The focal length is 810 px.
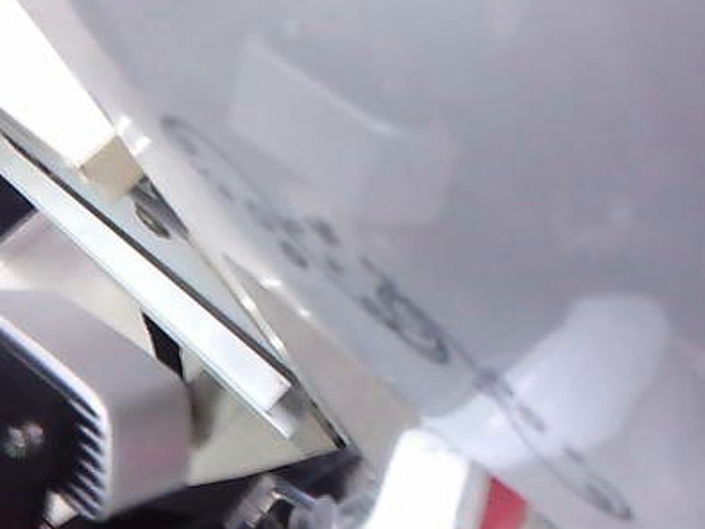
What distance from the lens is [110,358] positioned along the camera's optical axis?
0.534 ft

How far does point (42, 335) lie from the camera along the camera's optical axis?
0.533 ft

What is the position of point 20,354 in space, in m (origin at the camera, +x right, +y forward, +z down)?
(-0.063, 0.157, 0.017)

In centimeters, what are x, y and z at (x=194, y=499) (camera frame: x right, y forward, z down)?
(-4.5, 23.8, 6.7)

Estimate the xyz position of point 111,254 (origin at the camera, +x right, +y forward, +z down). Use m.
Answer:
(-0.168, 0.570, -0.007)

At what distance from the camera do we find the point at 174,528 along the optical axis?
0.23 meters

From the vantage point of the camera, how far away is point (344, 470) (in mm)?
263

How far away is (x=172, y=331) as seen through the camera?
0.52 m

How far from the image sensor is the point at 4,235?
1.52 metres

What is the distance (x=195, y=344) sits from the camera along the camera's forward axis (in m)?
0.50

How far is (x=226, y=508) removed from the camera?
0.787 feet

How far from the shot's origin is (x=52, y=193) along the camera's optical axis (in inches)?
25.00
